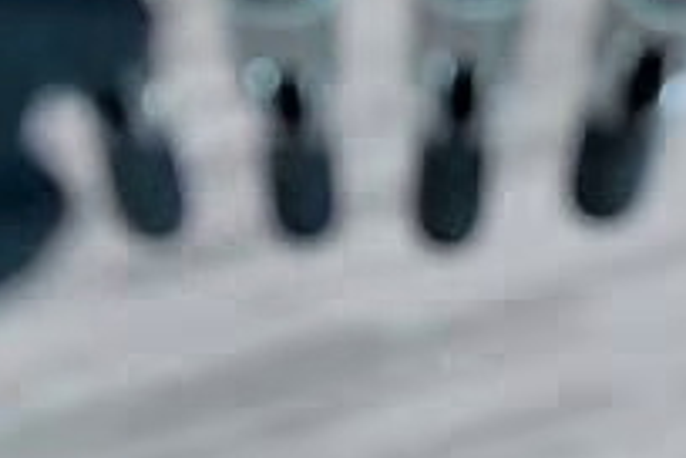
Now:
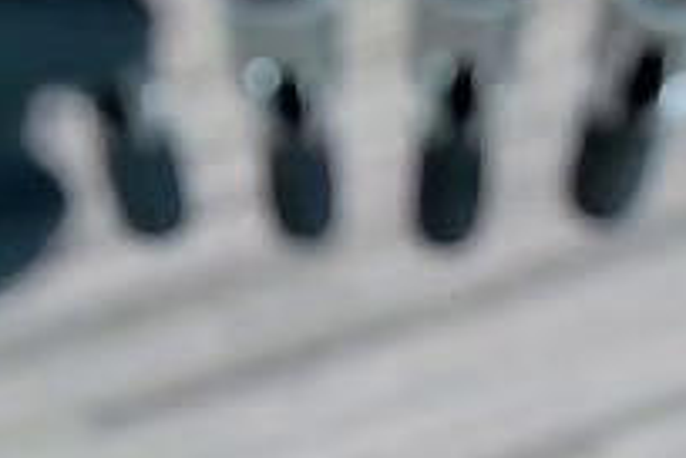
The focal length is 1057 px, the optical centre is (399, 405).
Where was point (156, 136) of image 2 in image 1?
on the gripper
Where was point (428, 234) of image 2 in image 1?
on the gripper
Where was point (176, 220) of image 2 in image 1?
on the gripper
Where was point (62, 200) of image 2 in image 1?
on the gripper
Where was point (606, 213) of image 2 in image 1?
on the gripper
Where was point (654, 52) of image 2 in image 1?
on the gripper
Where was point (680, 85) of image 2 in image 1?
on the gripper
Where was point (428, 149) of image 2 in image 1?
on the gripper
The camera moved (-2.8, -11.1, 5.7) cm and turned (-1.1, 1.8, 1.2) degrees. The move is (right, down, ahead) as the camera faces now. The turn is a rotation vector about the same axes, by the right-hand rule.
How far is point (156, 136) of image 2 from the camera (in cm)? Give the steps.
Same point in image 1: it moves with the camera, so can't triangulate
Depth by eye: about 13.5 cm
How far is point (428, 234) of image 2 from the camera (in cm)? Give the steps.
Same point in image 1: it moves with the camera, so can't triangulate
Depth by eye: about 14.4 cm
